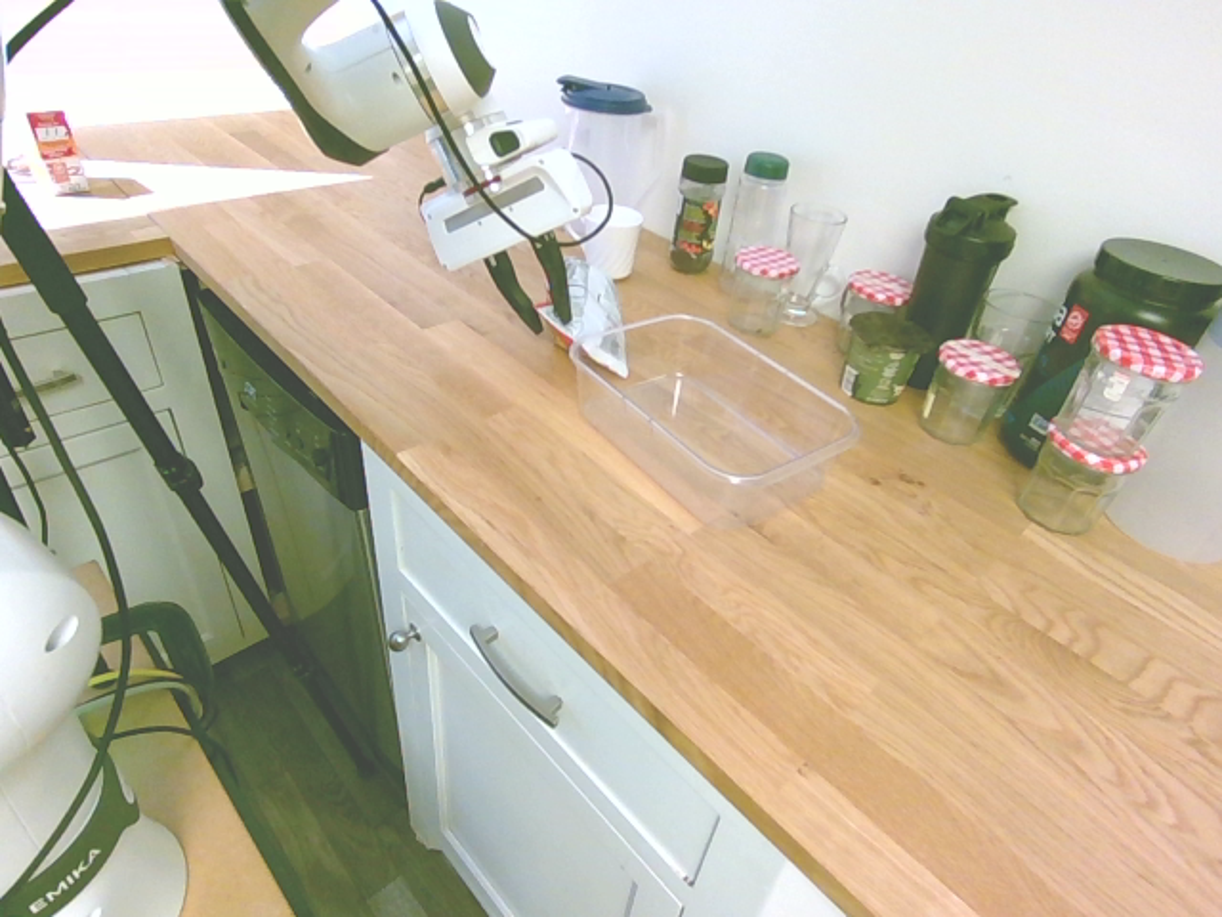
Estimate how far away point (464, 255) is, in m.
0.833
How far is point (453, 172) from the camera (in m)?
0.760
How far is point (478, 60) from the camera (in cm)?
65.6
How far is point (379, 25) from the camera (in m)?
0.642
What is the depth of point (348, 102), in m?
0.645
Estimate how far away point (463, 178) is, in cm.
75.8
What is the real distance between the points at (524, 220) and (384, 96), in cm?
18.2
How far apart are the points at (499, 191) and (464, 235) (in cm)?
6.9
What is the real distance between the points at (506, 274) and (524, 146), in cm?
14.9
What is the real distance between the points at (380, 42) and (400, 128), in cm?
6.8
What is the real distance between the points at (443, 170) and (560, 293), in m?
0.170
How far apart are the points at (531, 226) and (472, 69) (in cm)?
16.4
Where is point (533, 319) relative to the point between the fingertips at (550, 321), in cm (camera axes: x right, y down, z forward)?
-2.1, -0.4, 1.2
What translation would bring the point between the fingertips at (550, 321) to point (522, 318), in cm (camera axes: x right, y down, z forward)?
-3.3, -0.5, 0.2
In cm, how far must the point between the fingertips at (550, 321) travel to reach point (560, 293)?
4.6
